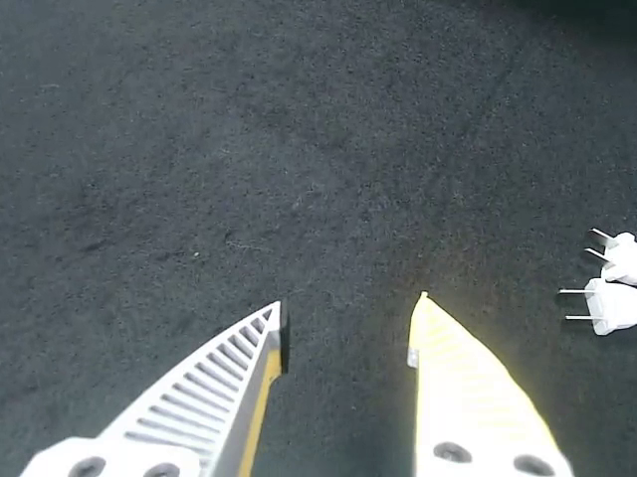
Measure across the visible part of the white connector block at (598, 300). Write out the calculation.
True span ~ 2.4 cm
Endpoints: (598, 278), (598, 334)
Span in the image = 334 - 278 = 56 px
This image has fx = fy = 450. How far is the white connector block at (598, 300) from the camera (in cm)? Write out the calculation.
Distance = focal length * true span / span in the image = 450 * 2.4 / 56 = 19.3 cm
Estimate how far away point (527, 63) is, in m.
0.273
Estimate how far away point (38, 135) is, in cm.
22.4
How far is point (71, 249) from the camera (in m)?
0.200
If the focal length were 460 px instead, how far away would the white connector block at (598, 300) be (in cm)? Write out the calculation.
Distance = focal length * true span / span in the image = 460 * 2.4 / 56 = 19.7 cm
